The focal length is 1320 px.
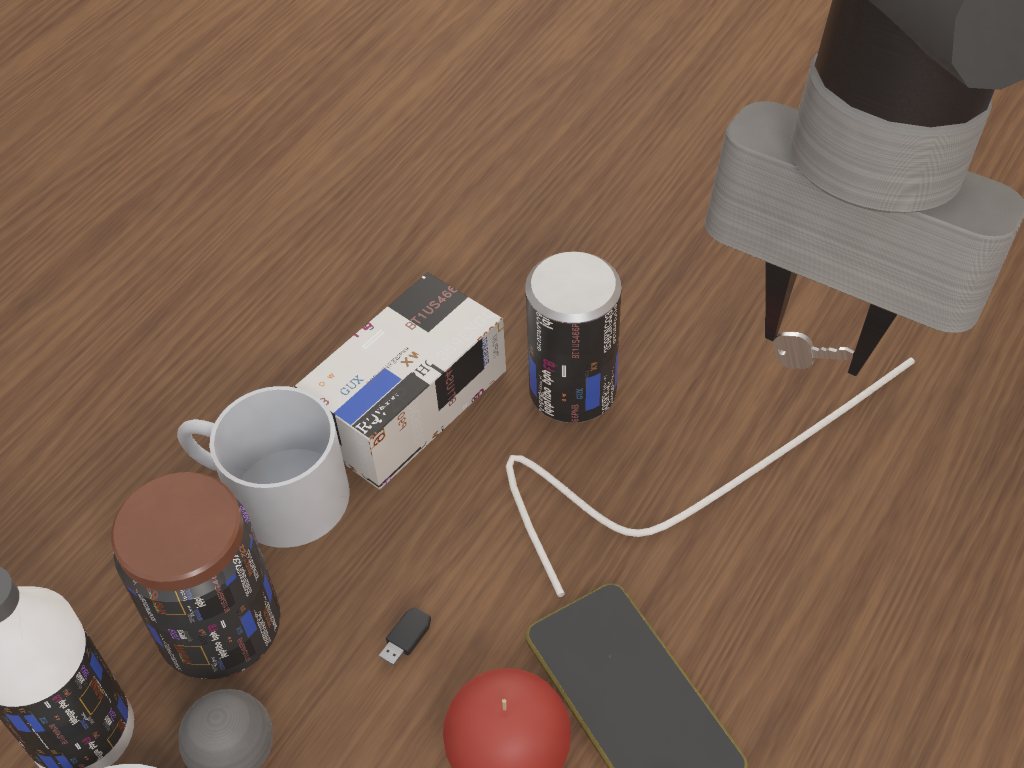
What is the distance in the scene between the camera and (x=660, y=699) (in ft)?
2.74

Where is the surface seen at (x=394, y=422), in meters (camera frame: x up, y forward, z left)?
(-0.027, 0.917, 0.082)

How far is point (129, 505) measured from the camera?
0.80m

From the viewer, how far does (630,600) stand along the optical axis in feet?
2.89

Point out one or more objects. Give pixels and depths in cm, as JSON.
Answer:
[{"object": "ball", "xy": [226, 731], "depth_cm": 78.3}, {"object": "jar", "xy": [196, 574], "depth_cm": 76.6}]

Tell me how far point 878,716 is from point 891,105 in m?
0.47

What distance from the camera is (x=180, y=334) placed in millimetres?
1049

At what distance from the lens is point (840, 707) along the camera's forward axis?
2.745 feet

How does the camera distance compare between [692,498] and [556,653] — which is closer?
[556,653]

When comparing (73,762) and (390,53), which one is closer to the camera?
(73,762)

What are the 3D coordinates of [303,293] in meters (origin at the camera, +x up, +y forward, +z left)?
(0.074, 1.072, 0.169)

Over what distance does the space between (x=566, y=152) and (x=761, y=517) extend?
1.323 ft

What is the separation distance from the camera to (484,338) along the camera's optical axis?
0.96 metres

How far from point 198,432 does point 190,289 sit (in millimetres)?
207

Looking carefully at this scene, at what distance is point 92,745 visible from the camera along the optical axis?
0.80m

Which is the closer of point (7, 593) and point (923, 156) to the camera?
point (923, 156)

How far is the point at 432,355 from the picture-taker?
94.6 cm

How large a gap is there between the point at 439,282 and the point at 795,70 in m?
0.45
